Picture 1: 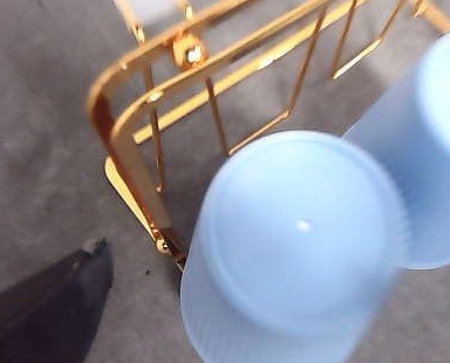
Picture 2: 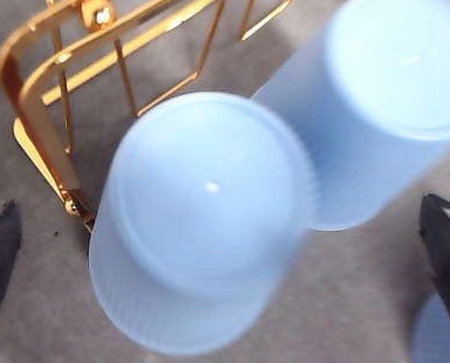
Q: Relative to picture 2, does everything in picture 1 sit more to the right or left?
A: right
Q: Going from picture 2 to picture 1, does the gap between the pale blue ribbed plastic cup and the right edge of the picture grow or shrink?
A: shrink
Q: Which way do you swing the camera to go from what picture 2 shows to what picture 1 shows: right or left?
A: left
